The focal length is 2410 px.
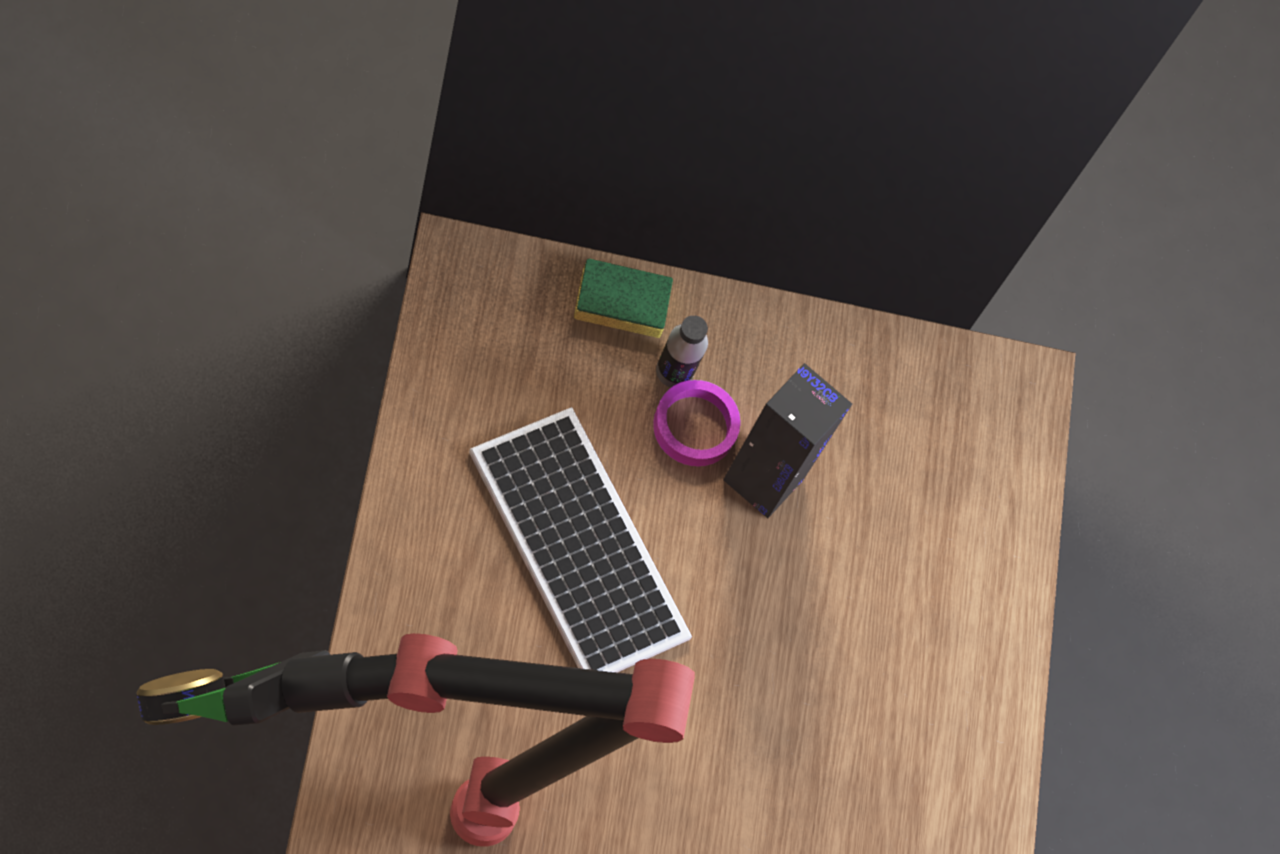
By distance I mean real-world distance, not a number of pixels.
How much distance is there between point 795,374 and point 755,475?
0.550 feet

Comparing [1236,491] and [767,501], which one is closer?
[767,501]

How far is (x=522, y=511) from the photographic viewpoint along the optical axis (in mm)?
2702

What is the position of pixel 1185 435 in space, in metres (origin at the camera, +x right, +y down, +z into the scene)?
(0.859, 0.013, 3.800)

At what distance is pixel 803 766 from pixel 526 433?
1.596 ft

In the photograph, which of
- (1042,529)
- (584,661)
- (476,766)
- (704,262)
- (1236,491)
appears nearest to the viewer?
(476,766)

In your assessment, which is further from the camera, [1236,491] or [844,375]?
[1236,491]

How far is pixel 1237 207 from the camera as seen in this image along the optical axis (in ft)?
13.06

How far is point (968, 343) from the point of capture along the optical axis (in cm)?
290.1

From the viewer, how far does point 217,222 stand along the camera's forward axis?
11.989 ft

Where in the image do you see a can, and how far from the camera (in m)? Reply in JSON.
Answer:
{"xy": [175, 692], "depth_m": 2.329}

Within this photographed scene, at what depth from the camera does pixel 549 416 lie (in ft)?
9.05

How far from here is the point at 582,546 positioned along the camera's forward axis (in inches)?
106.36

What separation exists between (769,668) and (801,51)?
77.3 centimetres

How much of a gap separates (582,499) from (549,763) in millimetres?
482

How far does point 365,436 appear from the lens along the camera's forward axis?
356.3 centimetres

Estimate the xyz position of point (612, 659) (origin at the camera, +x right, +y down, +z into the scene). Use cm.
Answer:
(-3.0, 25.6, 265.4)

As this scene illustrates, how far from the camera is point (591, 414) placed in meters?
2.78

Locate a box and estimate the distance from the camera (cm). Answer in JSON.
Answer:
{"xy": [786, 440], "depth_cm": 259.8}
